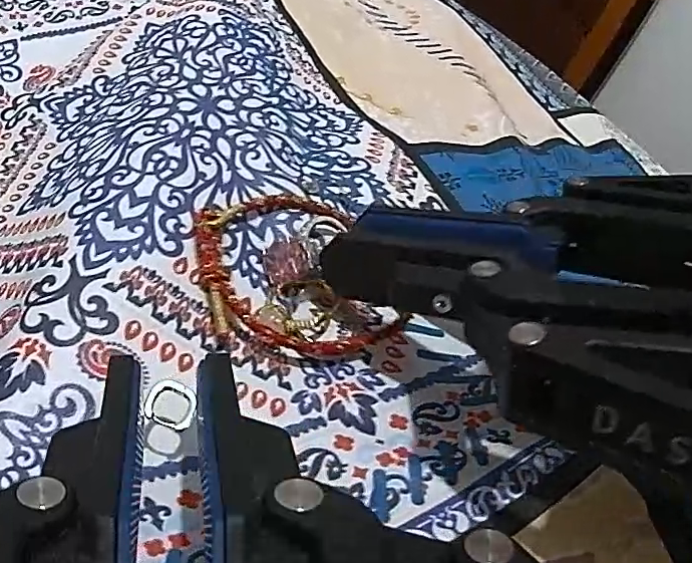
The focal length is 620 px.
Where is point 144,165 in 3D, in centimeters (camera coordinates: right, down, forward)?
(-5.9, -3.5, 17.4)

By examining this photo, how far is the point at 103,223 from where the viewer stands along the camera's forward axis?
158 mm

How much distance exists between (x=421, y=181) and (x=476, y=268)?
9.3 cm

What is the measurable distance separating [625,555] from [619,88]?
1.29 m

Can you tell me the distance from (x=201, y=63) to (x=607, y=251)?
0.497 feet

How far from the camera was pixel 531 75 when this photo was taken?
39.5cm

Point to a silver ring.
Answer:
(169, 404)

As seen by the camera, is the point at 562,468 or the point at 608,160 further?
the point at 608,160

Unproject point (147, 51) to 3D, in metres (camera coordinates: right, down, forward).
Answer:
(-0.076, -0.091, 0.222)

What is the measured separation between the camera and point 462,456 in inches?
5.97

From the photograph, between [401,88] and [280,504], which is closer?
[280,504]

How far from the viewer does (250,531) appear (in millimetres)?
79

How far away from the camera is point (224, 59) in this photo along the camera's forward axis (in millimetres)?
216

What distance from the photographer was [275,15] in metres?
0.27

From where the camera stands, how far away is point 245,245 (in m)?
0.17

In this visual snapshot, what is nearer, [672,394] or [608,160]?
[672,394]

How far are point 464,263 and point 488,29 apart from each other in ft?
1.11

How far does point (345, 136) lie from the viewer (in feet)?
0.76
